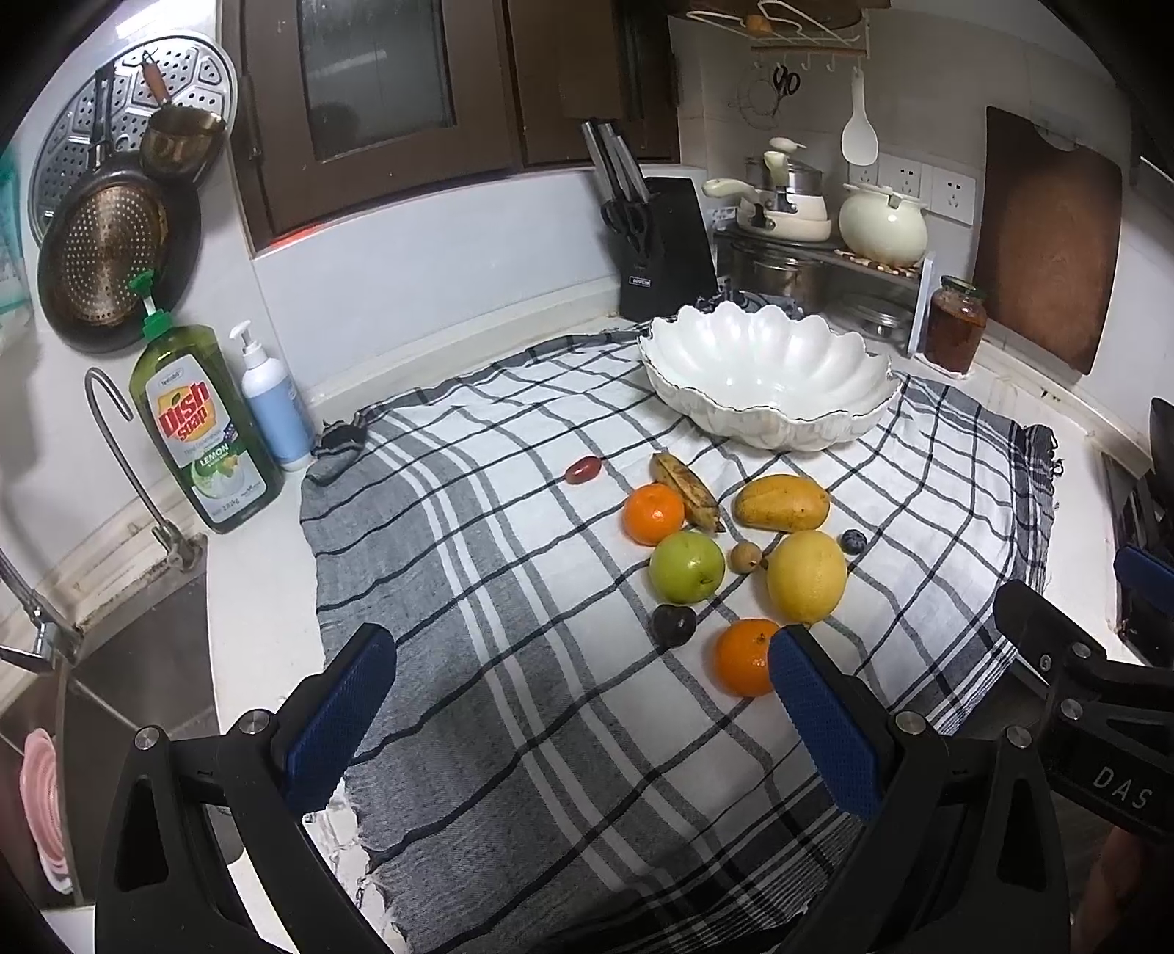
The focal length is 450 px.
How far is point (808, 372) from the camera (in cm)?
49.6
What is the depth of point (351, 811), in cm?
19.5
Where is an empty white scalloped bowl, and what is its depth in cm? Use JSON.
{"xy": [767, 375], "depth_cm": 51.0}
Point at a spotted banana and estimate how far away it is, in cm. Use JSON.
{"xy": [687, 490], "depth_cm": 34.1}
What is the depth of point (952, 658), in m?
0.25
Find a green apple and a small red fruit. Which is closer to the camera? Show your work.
Green apple: pixel (687, 567), depth ≈ 27.1 cm
Small red fruit: pixel (584, 470), depth ≈ 39.0 cm
Depths: 27.1 < 39.0
Answer: green apple
